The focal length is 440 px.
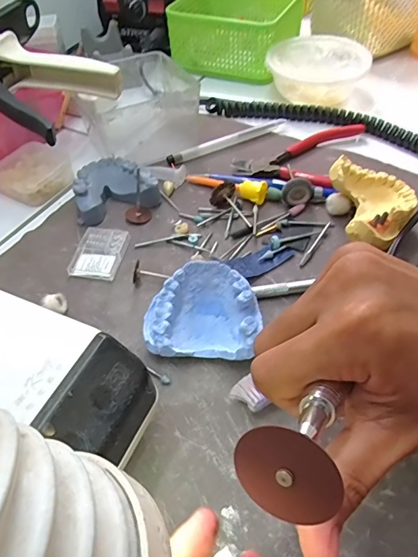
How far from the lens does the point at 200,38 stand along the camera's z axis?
19.38 inches

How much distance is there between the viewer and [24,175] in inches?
14.81

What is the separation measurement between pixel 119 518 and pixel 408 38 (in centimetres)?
60.4

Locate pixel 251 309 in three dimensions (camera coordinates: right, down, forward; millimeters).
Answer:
(26, 19, 269)

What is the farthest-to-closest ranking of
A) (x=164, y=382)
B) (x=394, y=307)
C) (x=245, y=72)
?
1. (x=245, y=72)
2. (x=164, y=382)
3. (x=394, y=307)

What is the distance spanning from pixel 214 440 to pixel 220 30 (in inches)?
16.93

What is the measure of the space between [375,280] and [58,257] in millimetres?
245

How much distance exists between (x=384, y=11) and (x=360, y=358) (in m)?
0.479

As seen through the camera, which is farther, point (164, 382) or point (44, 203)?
point (44, 203)

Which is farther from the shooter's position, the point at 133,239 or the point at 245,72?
the point at 245,72

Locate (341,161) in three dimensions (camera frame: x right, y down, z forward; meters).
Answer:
(0.099, -0.088, 0.330)

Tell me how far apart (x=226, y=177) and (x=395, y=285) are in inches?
9.36

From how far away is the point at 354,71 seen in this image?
0.438 meters

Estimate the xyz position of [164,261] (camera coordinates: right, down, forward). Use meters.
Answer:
(-0.033, -0.013, 0.324)

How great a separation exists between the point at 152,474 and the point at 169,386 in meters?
0.050

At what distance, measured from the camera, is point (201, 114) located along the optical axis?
1.485 feet

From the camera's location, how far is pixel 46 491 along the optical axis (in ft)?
0.272

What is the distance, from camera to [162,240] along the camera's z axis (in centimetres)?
33.8

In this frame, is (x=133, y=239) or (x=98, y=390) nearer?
(x=98, y=390)

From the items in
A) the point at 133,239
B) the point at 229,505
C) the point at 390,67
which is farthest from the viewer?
the point at 390,67

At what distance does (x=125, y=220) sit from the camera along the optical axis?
353 mm

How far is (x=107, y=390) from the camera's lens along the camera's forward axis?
0.195 m

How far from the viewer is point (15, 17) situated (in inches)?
17.10
